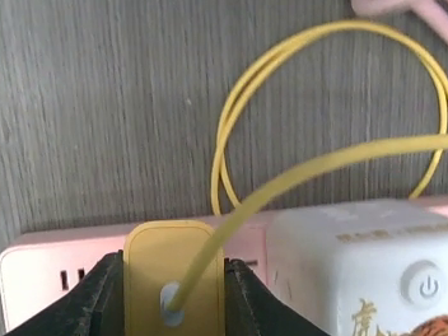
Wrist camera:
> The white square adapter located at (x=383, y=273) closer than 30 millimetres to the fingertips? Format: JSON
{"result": false}
